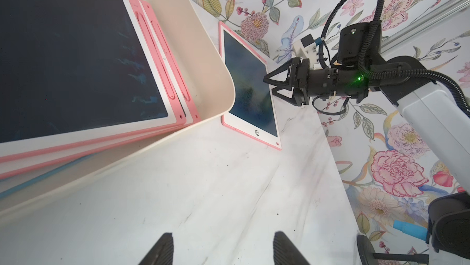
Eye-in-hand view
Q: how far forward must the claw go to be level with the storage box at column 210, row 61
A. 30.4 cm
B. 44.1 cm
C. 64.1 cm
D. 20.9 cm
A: D
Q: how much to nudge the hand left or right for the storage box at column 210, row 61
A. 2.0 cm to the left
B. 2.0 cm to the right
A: A
